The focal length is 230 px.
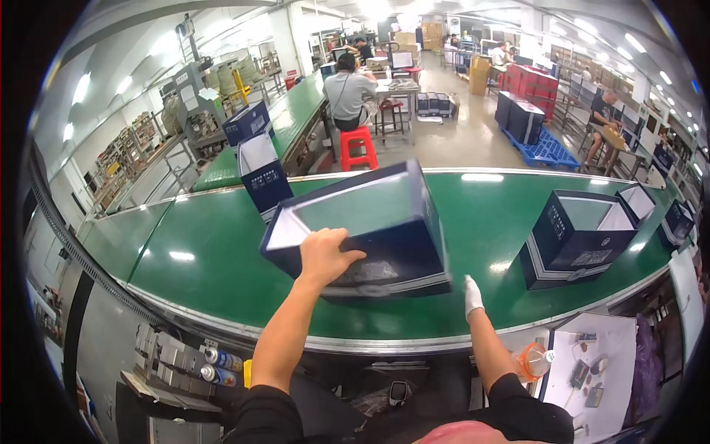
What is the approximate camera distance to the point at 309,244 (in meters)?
0.376

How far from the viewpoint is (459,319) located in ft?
2.315

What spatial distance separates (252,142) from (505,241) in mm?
1188

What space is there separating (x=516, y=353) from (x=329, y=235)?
1.753 feet

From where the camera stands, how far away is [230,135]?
1214 mm

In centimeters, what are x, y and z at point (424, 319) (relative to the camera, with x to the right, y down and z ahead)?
(19.4, 35.5, 75.0)

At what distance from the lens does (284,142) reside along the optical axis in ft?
4.887

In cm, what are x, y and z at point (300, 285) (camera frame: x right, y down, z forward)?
(-11.6, 10.6, 35.2)

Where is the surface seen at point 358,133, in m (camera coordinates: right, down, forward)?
(-0.119, -0.857, 2.107)

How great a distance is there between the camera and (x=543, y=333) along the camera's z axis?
485mm

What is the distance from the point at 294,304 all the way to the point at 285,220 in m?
0.312

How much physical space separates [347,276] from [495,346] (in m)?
0.389

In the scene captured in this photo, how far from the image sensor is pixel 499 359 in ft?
1.194

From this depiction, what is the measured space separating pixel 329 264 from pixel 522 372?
50.9 cm

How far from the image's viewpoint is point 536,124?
6.577ft

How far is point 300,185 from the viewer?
1231mm

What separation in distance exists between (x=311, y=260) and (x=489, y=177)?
1.007 metres

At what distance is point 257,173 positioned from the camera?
2.446ft
